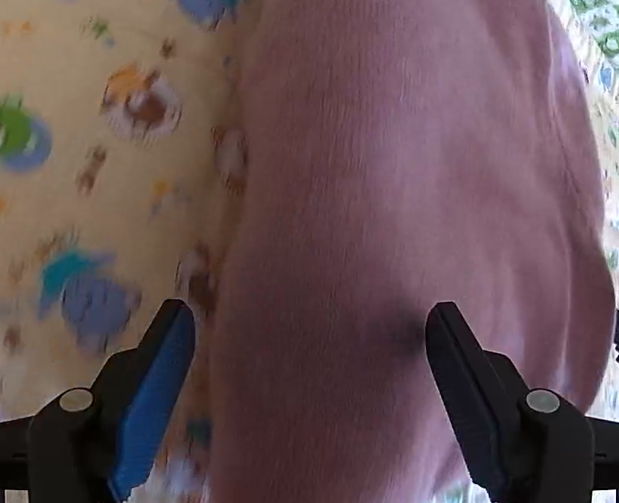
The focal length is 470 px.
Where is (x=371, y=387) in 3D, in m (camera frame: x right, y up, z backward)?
(0.017, -0.039, -0.128)

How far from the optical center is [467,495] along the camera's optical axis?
246 mm

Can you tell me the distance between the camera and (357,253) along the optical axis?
0.132 metres

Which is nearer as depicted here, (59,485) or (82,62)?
(59,485)

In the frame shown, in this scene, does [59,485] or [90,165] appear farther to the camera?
[90,165]

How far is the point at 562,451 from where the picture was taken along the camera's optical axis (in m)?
0.066

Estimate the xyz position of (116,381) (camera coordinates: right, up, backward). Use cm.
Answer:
(-3.8, -2.7, -8.5)

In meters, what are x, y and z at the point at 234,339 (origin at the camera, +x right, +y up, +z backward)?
(-0.022, -0.026, -0.134)

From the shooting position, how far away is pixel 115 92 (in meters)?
0.153

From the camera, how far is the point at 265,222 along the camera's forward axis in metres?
0.136

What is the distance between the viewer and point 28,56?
13.3cm

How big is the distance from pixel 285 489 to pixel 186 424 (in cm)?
4.7

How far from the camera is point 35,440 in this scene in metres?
0.067

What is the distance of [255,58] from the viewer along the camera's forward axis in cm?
15.4

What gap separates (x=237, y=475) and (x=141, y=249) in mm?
82

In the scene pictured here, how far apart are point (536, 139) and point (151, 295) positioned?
19.9 cm

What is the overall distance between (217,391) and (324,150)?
0.263 ft

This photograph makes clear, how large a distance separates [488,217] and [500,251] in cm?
1.6

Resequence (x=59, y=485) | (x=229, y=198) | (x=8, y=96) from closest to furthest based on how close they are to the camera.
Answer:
(x=59, y=485) → (x=8, y=96) → (x=229, y=198)

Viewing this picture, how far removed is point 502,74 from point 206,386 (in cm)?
19.6

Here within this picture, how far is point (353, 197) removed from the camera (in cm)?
13.5

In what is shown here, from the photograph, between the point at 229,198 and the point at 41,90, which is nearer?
the point at 41,90

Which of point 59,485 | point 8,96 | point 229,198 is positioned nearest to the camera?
point 59,485
